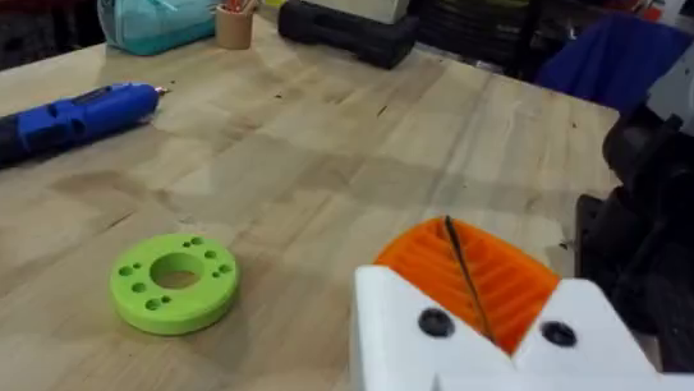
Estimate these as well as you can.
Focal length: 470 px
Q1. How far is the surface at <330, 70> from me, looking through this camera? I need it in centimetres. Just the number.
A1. 82.2

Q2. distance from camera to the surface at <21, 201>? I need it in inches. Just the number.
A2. 16.5

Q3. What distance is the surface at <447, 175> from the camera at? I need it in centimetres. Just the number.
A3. 60.1

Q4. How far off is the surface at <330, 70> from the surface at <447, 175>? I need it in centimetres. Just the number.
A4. 33.4

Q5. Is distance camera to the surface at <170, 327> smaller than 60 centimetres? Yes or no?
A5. yes

